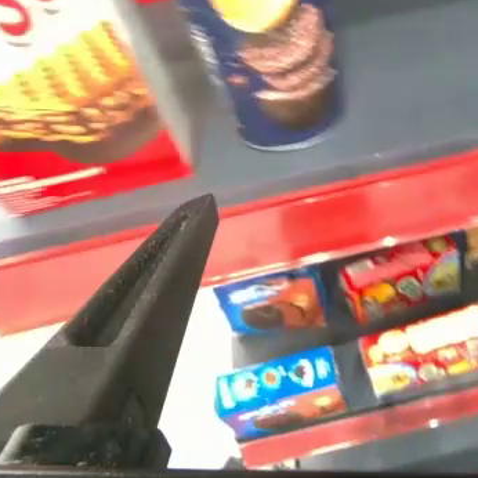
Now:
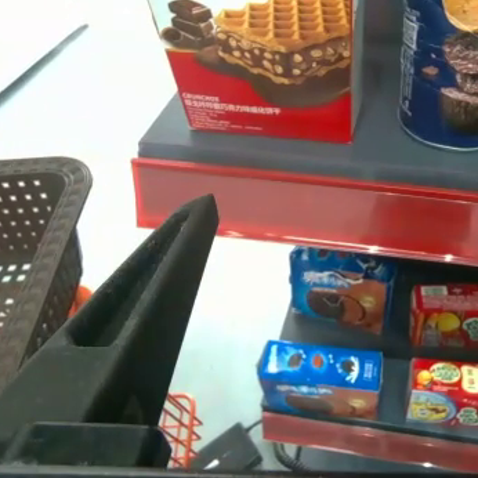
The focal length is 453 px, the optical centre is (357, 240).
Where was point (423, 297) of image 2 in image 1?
[352, 277]
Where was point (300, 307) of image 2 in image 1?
[240, 329]
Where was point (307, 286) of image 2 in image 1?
[238, 307]
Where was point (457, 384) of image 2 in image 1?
[408, 348]
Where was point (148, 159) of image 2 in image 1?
out of view
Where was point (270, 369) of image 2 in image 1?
[226, 405]
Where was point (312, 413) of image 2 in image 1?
[287, 427]
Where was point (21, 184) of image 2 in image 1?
out of view
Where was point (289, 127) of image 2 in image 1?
[120, 181]
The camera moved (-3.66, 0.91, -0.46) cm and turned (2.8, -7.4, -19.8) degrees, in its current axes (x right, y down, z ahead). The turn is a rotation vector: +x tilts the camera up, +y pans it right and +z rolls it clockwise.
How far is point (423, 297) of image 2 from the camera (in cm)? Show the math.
Same point in image 1: (352, 277)
Lens distortion: small
Without the rotation = (352, 277) rotated by (-2.8, 7.4, 19.8) degrees = (393, 305)
Shift in x = 393 - 423 = -30 px
Pixels from centre = 393 - 357 = 36 px
Depth = (focal length · move right - pixels from centre · move ahead) / shift = (453 · (-3.66) - 36 · (-0.46)) / (-30) = (-1657.98 - (-16.56)) / (-30) = -1641.42 / (-30) = 54.7 cm
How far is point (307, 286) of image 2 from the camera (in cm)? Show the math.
Same point in image 1: (238, 307)
Lens distortion: small
Without the rotation = (238, 307) rotated by (-2.8, 7.4, 19.8) degrees = (278, 294)
Shift in x = 278 - 307 = -29 px
Pixels from centre = 278 - 357 = -79 px
Depth = (focal length · move right - pixels from centre · move ahead) / shift = (453 · (-3.66) - (-79) · (-0.46)) / (-29) = (-1657.98 - 36.34) / (-29) = -1694.32 / (-29) = 58.4 cm
